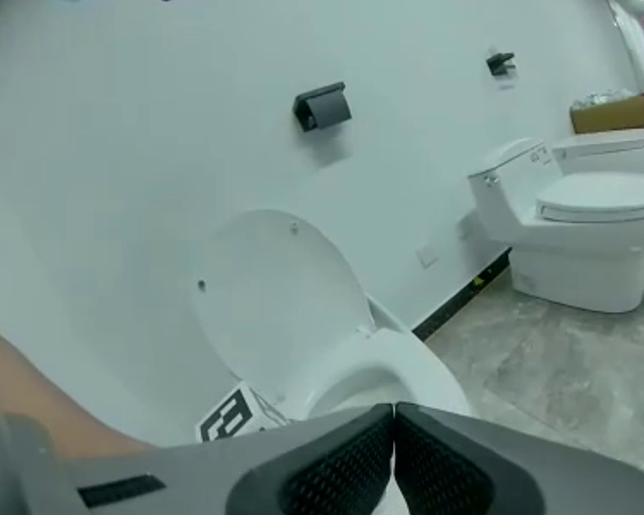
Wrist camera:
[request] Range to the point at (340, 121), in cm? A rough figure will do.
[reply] Somewhere near 84 cm.
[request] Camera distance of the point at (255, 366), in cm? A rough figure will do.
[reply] 59 cm, roughly.
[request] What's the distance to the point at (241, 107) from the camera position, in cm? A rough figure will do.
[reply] That's 86 cm.
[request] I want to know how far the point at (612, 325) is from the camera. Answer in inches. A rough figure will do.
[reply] 20 in from the camera.
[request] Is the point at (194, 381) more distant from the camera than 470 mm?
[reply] yes
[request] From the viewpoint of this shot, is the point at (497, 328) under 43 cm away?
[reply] no
